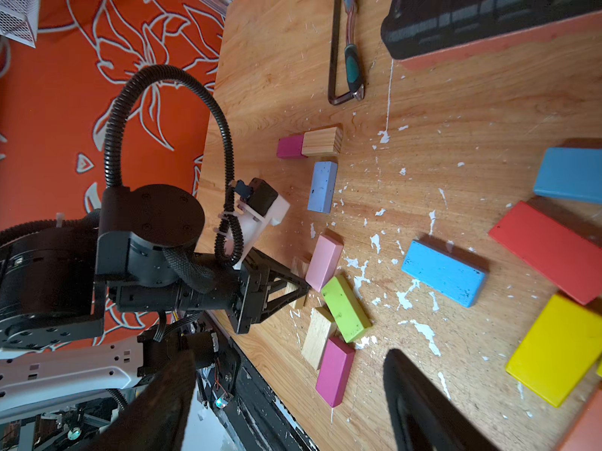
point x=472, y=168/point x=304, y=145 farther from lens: Point x=304, y=145
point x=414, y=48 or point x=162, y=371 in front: Point x=162, y=371
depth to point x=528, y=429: 180 mm
